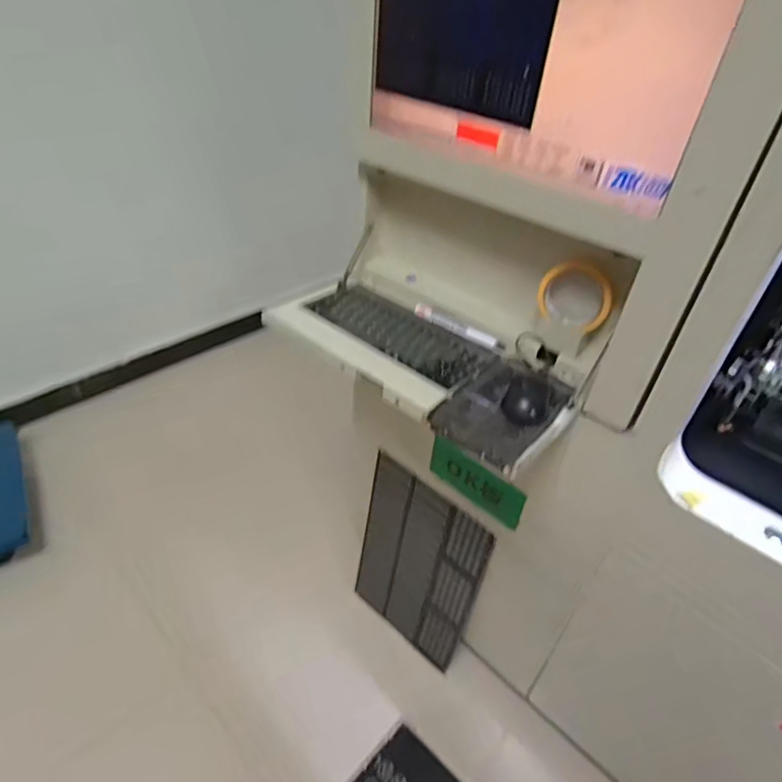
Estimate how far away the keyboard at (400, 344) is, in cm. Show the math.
Endpoints: (322, 297), (477, 376)
True size ≈ 26.2 cm
Apparent size = √((477 - 322)² + (376 - 297)²) = 174 px
Focal length ≈ 530 px
Distance = focal length · true size / apparent size = 530 · 26.2 / 174 = 79.8 cm
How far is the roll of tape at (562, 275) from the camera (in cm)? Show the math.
Endpoints: (536, 298), (613, 298)
True size ≈ 10.5 cm
Apparent size = 613 - 536 = 77 px
Distance = focal length · true size / apparent size = 530 · 10.5 / 77 = 72.3 cm
